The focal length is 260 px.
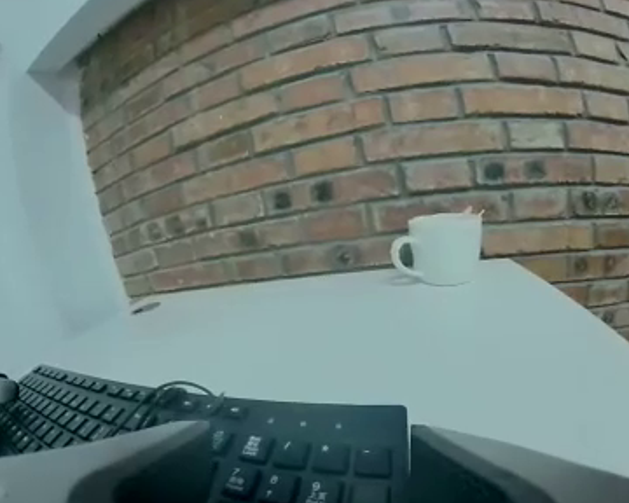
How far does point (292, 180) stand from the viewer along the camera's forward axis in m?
0.471

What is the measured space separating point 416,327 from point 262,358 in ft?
0.515

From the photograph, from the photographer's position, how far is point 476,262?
337mm

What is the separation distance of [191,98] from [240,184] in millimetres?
210

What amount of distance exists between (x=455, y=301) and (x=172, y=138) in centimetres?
58.6

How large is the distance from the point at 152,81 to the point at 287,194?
16.02 inches

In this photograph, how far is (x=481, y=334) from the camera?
21.3cm

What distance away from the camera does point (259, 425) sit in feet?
0.399

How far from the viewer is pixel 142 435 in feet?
0.180

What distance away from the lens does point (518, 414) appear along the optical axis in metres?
0.119

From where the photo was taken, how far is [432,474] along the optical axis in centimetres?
5.7

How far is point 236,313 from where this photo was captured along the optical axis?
0.373 meters

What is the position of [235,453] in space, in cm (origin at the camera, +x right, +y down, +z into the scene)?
(-4.0, 9.9, 10.4)

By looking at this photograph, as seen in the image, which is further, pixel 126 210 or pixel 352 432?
pixel 126 210

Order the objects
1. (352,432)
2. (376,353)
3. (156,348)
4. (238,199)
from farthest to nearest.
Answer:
(238,199) > (156,348) > (376,353) > (352,432)

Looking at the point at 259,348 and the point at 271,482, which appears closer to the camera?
the point at 271,482

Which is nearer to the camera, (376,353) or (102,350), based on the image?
(376,353)

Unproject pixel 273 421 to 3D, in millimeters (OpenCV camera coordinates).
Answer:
(-22, 92, 123)

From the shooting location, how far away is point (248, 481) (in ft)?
0.286

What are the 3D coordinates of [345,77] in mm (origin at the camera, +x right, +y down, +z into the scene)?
(52, -292, 417)

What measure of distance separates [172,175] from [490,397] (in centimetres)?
62.0

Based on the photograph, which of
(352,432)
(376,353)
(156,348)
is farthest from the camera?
(156,348)

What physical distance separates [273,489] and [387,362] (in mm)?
143
